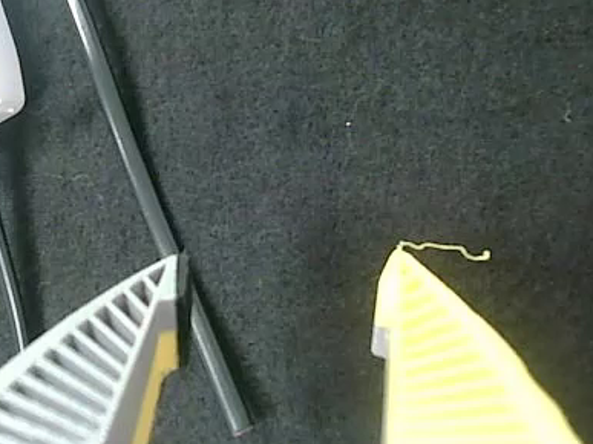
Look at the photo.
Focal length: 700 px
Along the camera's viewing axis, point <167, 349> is 111 mm out.
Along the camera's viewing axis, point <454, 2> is 154 mm out.
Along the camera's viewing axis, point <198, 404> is 154 mm out.
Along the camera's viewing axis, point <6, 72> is 165 mm out.
